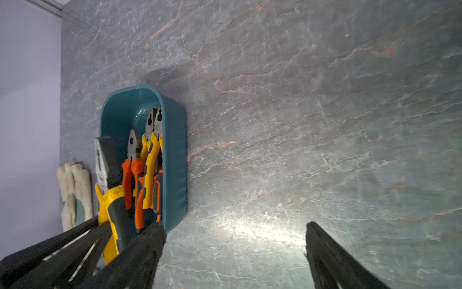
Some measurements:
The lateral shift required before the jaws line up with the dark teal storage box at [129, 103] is 204 mm to the left.
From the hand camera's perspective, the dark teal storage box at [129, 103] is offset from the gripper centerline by 6 mm up.
